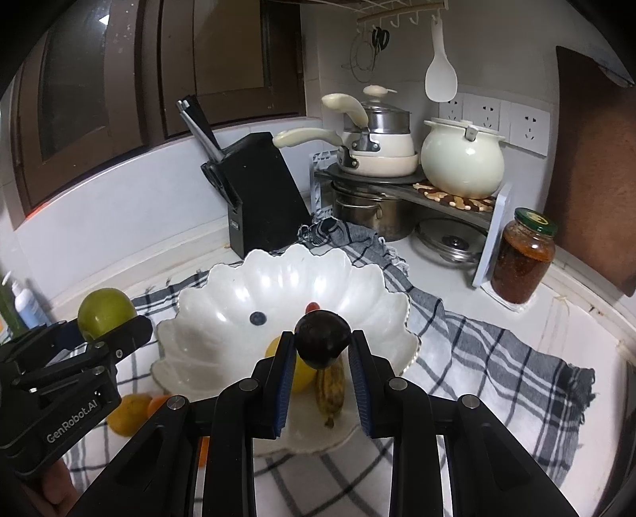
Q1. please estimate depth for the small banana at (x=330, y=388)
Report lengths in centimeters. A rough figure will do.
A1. Approximately 21 centimeters.

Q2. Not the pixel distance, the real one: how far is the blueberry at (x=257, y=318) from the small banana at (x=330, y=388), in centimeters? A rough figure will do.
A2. About 15 centimeters apart.

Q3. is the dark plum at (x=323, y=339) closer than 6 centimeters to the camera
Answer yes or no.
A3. No.

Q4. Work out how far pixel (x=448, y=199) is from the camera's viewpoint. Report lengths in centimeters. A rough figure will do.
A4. That's 35 centimeters.

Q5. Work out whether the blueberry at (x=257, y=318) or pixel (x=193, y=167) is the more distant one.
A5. The more distant is pixel (x=193, y=167).

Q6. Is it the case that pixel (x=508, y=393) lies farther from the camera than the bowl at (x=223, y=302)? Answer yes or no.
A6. No.

